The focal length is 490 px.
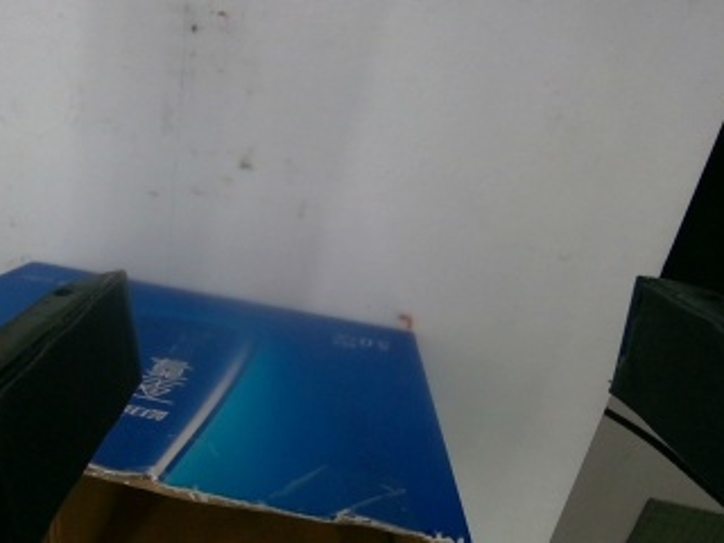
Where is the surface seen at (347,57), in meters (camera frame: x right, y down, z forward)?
(-0.008, -0.114, 0.261)

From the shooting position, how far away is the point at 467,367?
0.32 meters

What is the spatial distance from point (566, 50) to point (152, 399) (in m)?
0.27

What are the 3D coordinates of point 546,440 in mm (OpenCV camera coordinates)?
(124, 114, 341)

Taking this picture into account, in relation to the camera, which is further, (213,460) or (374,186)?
(374,186)

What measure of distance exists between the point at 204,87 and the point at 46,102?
0.09 meters

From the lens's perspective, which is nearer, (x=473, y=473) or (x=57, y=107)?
(x=57, y=107)

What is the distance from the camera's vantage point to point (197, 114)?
0.27m

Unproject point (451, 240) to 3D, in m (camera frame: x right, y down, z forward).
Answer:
(0.052, -0.018, 0.295)

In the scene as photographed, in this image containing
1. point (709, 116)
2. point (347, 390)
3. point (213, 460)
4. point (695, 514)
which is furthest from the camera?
point (695, 514)

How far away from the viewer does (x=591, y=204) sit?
29.2 cm

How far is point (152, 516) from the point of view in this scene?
0.801 feet

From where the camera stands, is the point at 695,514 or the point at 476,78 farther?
the point at 695,514

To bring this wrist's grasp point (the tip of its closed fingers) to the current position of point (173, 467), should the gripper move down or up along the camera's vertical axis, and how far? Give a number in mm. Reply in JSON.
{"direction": "down", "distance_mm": 59}

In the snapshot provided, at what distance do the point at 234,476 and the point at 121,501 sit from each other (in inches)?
4.71

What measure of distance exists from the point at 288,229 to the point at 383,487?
0.16 m

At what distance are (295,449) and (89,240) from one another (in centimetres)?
19.3

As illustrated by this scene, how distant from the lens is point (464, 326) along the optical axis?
1.026 feet

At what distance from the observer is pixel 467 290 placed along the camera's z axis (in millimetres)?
305

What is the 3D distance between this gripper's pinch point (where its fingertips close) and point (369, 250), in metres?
0.18

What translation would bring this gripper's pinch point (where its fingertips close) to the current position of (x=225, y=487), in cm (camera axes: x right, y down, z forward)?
(-4.7, 6.5, 4.6)

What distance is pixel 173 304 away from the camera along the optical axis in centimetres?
27.4

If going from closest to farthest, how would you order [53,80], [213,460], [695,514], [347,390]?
[213,460], [347,390], [53,80], [695,514]

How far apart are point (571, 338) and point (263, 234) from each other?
20.2 centimetres

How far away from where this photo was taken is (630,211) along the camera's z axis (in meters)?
0.29

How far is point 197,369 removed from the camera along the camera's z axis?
0.22m

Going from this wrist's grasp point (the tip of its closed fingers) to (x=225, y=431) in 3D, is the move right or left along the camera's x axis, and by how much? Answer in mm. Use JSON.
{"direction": "left", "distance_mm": 55}
